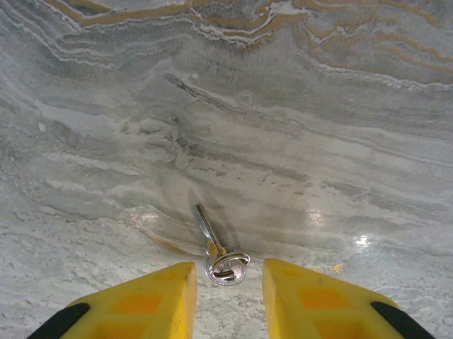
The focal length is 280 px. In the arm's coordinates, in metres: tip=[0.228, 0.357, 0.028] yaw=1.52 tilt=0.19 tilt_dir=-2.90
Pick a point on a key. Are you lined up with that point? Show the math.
Key: at (215, 243)
Going straight down, the gripper lands at: (231, 260)
Offset right in the picture ~ -0.006 m
Offset up in the picture ~ 0.007 m
Picture right, in the arm's axes = (cos(yaw), sin(yaw)) = (cos(1.52), sin(1.52)) = (0.051, 0.999)
Picture up, in the arm's axes = (-sin(yaw), cos(yaw)) = (-0.999, 0.051)
Move = offset right * picture right + offset up * picture up = -0.006 * (0.051, 0.999) + 0.007 * (-0.999, 0.051) = (-0.007, -0.006) m
Target = tip + move = (0.228, 0.357) + (-0.007, -0.006) = (0.221, 0.351) m
Distance to move = sqrt((-0.007)**2 + (-0.006)**2) = 0.009 m
Lined up (within 0.02 m)? 0.009 < 0.02, so yes
